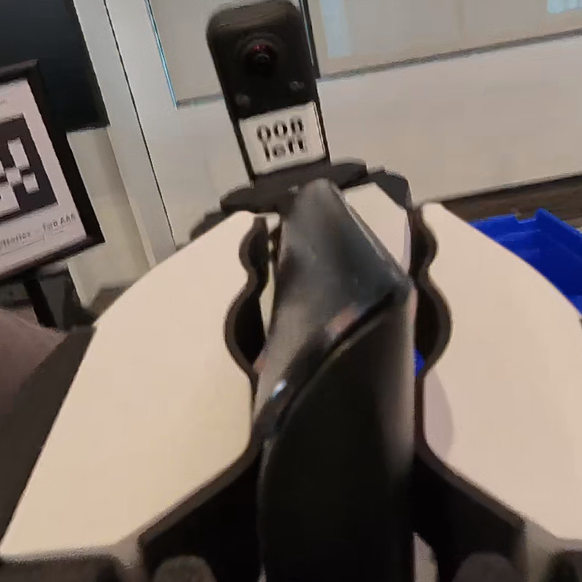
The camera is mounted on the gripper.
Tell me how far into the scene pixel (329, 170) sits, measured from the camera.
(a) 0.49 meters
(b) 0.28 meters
(b)
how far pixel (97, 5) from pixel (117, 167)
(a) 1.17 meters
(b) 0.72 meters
(b)
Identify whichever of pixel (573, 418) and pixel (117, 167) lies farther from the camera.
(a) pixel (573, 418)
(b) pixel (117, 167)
(b)
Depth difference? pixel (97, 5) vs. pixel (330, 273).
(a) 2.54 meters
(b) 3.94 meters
(a)
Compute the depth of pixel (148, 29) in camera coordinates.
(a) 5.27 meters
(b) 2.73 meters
(b)
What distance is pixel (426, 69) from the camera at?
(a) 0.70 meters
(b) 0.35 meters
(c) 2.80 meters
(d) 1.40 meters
(c)
